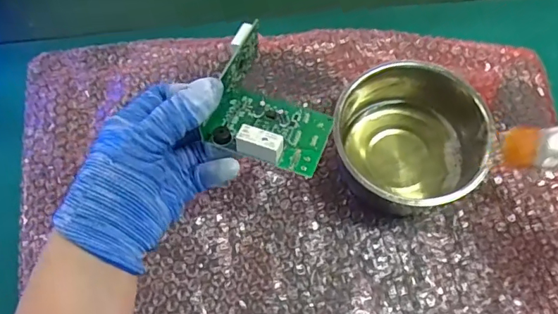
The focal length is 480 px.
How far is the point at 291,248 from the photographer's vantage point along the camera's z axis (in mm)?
409

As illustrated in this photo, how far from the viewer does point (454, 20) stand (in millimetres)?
520

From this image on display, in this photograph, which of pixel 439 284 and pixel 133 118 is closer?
pixel 133 118

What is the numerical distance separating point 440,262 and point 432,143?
106 mm

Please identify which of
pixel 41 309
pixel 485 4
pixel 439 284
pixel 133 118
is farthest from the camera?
pixel 485 4

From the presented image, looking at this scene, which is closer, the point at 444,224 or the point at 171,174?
the point at 171,174

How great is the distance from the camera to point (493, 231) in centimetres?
41.0

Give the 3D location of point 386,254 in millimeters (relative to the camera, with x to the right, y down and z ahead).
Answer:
(91, 83, 405)

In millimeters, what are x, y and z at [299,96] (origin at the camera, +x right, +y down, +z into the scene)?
(19, -59, 461)

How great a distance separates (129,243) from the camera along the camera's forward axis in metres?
0.285

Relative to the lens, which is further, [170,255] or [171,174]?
[170,255]

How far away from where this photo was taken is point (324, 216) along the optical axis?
1.372 feet

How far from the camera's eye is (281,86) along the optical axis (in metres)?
0.456

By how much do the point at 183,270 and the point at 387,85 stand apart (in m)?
0.235

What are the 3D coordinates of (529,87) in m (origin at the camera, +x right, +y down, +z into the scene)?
(0.223, -0.062, 0.425)

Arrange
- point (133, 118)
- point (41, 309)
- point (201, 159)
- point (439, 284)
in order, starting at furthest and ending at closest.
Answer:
point (439, 284) > point (201, 159) > point (133, 118) > point (41, 309)

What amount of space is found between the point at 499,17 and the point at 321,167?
0.269 meters

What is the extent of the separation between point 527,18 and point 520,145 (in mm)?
234

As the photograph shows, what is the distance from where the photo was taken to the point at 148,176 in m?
0.286

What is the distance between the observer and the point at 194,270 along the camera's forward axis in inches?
15.83

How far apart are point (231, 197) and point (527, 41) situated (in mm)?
363

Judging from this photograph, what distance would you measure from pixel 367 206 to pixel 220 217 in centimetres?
12.9

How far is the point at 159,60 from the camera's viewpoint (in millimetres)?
459
